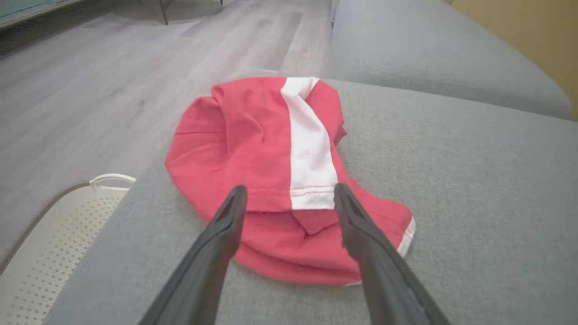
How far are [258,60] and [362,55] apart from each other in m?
0.847

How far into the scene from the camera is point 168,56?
1198mm

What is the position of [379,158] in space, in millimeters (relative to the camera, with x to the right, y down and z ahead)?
(97, -15, 236)

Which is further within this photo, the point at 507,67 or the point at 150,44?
the point at 150,44

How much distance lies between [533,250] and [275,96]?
0.848 ft

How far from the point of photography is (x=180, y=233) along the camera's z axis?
0.178m

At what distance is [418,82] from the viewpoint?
1.602 ft

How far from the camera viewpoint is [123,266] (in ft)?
0.538

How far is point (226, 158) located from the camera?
0.599 feet

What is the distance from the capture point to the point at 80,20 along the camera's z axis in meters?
1.509

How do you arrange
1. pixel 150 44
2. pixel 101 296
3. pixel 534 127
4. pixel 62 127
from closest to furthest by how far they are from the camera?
pixel 101 296 → pixel 534 127 → pixel 62 127 → pixel 150 44

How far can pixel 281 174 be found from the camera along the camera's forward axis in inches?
6.56

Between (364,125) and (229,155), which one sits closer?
(229,155)

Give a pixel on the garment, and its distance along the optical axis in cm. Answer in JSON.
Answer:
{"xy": [262, 136], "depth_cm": 18.0}

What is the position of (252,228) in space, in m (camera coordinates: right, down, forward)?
(-0.026, 0.039, 0.156)

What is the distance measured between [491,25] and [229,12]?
1777 mm

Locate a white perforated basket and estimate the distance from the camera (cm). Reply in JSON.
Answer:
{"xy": [54, 239], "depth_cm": 42.8}

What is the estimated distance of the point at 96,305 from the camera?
0.485ft

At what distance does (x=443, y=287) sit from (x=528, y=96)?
0.603 meters
